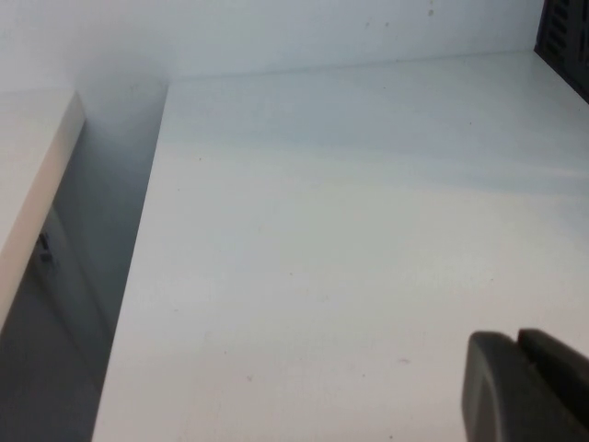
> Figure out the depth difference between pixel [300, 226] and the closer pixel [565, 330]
About 8.5 centimetres
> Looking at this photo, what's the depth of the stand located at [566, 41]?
About 52.6 centimetres
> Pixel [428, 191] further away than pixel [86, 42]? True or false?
False
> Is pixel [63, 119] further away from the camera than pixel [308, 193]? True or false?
True
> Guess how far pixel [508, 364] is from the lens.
About 9.3 centimetres
